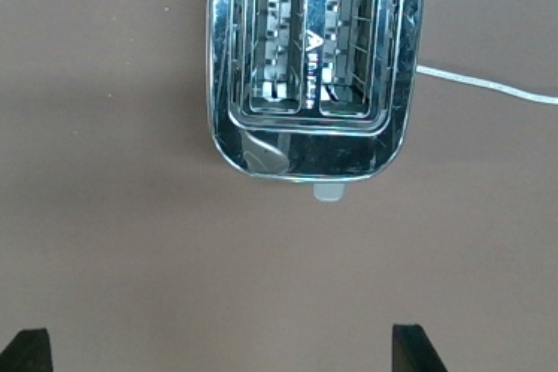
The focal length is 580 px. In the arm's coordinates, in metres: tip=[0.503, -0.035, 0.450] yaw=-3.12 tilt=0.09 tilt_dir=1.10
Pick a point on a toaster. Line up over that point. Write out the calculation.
Toaster: pixel (321, 64)
Going straight down, the gripper lands at: (258, 133)
Offset right in the picture ≈ 0.046 m
Offset up in the picture ≈ 0.051 m
Picture right, in the arm's axes = (cos(yaw), sin(yaw)) = (cos(-3.12), sin(-3.12)) = (-1.000, -0.022)
Picture up, in the arm's axes = (-sin(yaw), cos(yaw)) = (0.022, -1.000)
Move = offset right × picture right + offset up × picture up = 0.046 × (-1.000, -0.022) + 0.051 × (0.022, -1.000) = (-0.045, -0.052) m
Goal = tip + move = (0.503, -0.035) + (-0.045, -0.052) = (0.458, -0.087) m
Length of the move = √((-0.045)² + (-0.052)²) = 0.069 m
Already lined up (within 0.02 m)? 0.069 ≥ 0.02, so no
